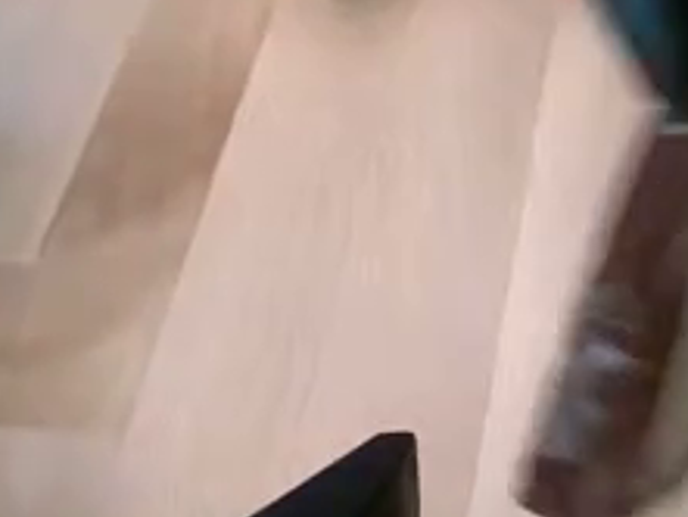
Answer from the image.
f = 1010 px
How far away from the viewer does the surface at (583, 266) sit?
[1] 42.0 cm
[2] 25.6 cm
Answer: 2
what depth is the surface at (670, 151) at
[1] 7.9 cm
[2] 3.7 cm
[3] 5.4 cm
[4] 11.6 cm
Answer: 4
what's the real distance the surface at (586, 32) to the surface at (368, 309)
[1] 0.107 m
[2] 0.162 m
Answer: 1
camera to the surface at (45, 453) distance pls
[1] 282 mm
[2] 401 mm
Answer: 1
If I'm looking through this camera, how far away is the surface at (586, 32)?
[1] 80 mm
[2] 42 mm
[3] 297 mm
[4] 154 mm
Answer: 3
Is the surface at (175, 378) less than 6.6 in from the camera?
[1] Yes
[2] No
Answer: 2
